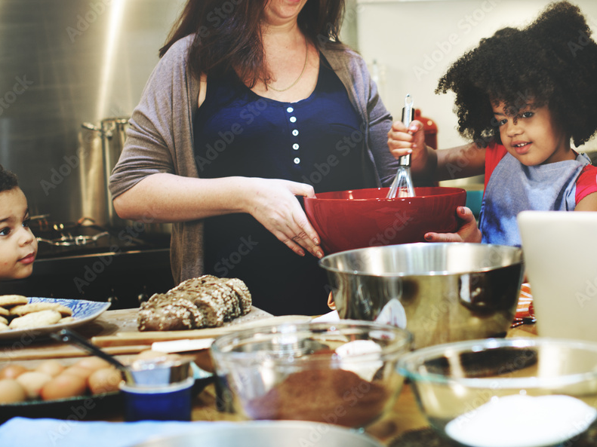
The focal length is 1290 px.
Estimate how far from the lens the spot at pixel [159, 206] is.
=> 255 centimetres
From the camera, how far is the glass bowl near [514, 392]?
=> 131 centimetres
Estimate how far from the lens the large metal bowl near [430, 289] is.
=> 155 centimetres
Give an estimate of the distance between the blue patterned plate near [71, 321] and the blue kitchen towel near [63, 442].
=> 47 centimetres
Determine whether the blue kitchen towel is positioned farther from the camera than the red mixing bowl near [381, 215].
=> no
Given 100 centimetres, is the plate of cookies near [15, 317] nearer the camera than that?
=> no
Report the depth value at the blue patterned plate near [71, 321].
=> 185 centimetres
Which is the far one, the spot at pixel [47, 314] or the spot at pixel [243, 373]?
=> the spot at pixel [47, 314]
